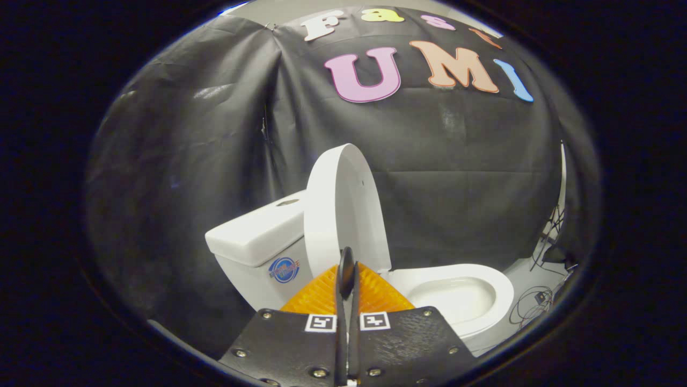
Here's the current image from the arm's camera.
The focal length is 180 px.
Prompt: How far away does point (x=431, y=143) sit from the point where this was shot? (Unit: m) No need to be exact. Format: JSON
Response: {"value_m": 0.57}

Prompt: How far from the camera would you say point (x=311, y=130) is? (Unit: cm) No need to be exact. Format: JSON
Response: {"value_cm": 66}

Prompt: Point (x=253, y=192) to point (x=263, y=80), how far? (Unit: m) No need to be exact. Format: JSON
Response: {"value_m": 0.52}

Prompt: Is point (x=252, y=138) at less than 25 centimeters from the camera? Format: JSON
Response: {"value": false}

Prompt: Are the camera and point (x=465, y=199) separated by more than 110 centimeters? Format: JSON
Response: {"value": false}

